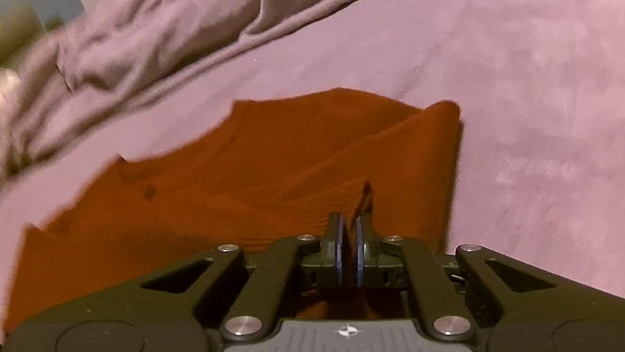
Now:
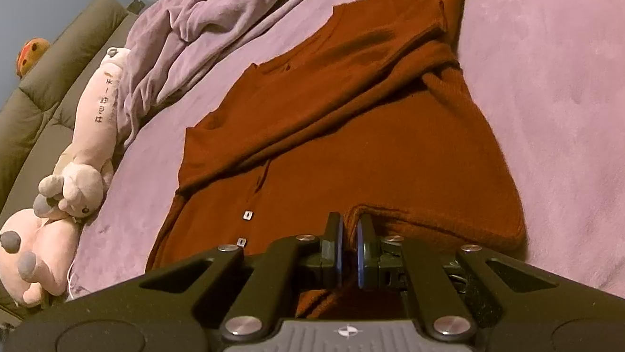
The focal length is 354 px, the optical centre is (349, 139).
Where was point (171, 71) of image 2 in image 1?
[49, 121]
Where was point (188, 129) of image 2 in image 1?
[29, 226]
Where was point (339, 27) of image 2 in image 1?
[236, 142]
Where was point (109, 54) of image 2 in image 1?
out of view
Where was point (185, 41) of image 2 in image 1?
[68, 89]
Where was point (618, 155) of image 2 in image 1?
out of view
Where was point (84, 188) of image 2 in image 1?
out of view
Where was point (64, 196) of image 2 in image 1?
out of view
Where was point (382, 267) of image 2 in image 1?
on the gripper
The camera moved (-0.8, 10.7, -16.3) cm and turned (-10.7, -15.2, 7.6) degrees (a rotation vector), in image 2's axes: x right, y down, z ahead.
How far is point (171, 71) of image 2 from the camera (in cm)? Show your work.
In image 1: (49, 121)
Lens distortion: too large to triangulate
Depth ≈ 86.1 cm
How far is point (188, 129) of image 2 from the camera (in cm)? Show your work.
In image 1: (29, 226)
Lens distortion: too large to triangulate
Depth ≈ 56.0 cm
